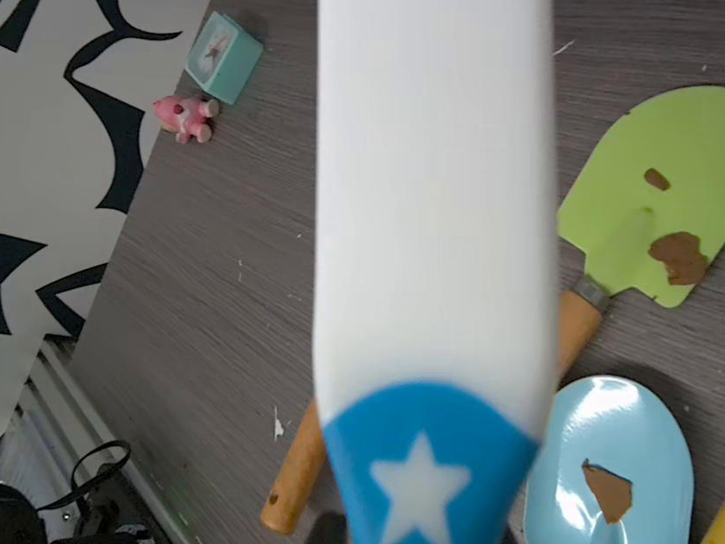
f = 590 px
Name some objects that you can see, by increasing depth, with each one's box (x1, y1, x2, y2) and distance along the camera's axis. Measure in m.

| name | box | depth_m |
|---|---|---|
| teal box | [186, 11, 262, 104] | 0.507 |
| pink toy figurine | [154, 96, 220, 143] | 0.525 |

